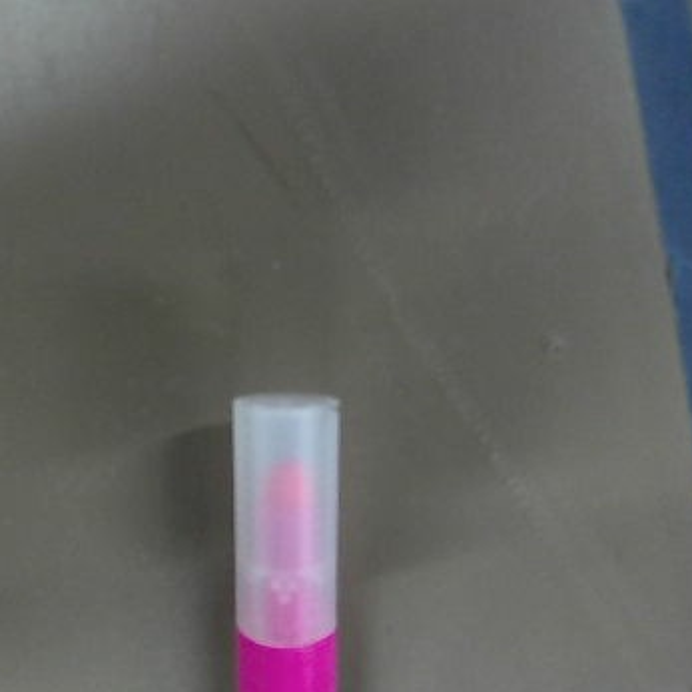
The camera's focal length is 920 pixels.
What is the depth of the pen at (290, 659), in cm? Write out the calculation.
True span: about 1.5 cm
Edges: (238, 659), (336, 659)
Span in pixels = 336 - 238 = 98 px
Depth = focal length * true span / span in pixels = 920 * 1.5 / 98 = 14.1 cm
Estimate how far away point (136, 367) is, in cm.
15.3
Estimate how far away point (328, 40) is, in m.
0.142
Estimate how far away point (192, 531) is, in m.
0.158
